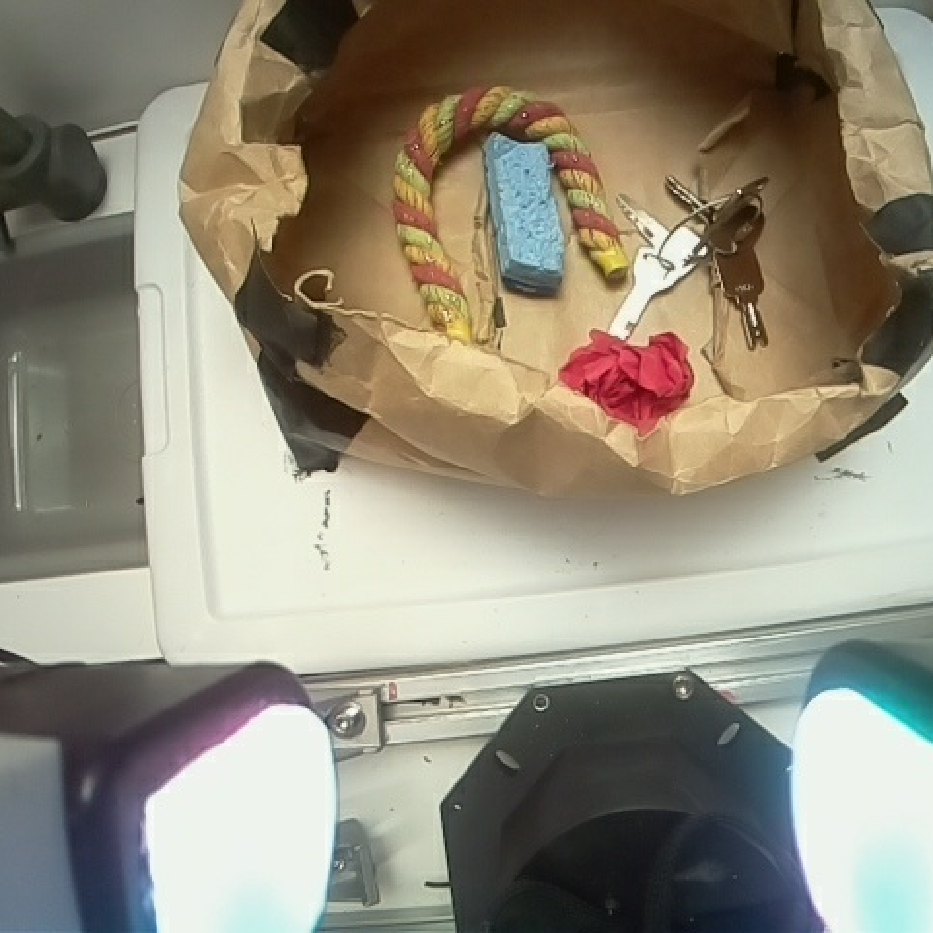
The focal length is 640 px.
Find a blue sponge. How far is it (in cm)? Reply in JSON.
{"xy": [527, 234], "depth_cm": 27.7}
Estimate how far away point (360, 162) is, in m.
0.300
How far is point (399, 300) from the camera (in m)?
0.295
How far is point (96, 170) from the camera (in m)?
0.311
